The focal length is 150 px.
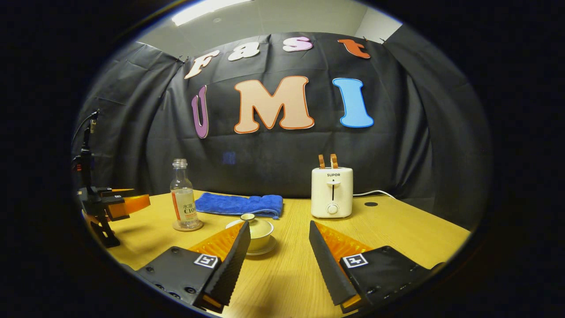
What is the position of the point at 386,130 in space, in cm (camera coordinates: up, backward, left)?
(17.1, -51.2, -48.8)

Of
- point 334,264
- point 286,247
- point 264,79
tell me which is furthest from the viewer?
point 264,79

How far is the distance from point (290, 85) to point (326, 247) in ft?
2.479

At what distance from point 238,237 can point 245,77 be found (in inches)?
35.31

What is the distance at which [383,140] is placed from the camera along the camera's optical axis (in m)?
0.523

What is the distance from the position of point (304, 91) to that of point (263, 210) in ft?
2.060

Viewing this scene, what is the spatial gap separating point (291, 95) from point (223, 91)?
1.437 ft

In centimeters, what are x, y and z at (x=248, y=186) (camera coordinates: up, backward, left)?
(-13.8, -71.5, 17.7)

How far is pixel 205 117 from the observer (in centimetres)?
70.1

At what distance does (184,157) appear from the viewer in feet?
2.585

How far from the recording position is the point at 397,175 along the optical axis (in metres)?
0.519

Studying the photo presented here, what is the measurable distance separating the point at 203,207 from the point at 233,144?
0.398 m

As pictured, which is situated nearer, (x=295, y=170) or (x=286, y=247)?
(x=286, y=247)

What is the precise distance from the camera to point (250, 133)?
677 mm

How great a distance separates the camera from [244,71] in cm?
69.6

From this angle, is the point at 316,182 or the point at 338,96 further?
the point at 338,96

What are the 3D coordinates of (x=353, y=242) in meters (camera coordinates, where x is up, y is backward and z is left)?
(-0.077, -0.091, -0.061)

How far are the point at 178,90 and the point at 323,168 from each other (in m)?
1.364

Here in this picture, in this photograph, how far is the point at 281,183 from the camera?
0.676 meters

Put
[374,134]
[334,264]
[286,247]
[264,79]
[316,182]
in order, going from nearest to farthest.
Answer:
[334,264]
[286,247]
[316,182]
[374,134]
[264,79]

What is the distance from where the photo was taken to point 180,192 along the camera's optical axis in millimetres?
282

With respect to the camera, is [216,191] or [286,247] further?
[216,191]

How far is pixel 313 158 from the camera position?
628 millimetres
